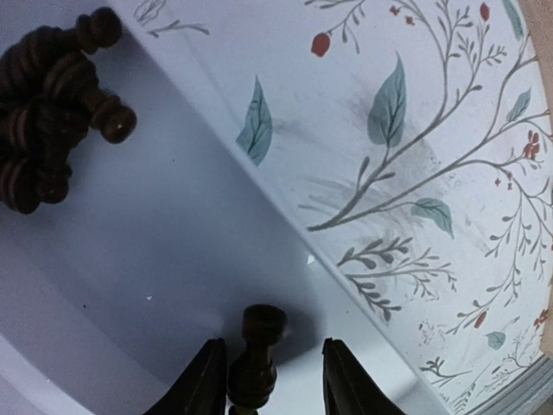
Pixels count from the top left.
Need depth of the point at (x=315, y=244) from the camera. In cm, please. 9.4cm
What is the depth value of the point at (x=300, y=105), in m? 0.083m
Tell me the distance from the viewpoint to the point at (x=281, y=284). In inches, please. 3.7in
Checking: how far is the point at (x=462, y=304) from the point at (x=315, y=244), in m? 0.085m
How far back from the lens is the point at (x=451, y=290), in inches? 4.3in
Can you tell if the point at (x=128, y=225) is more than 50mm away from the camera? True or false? True
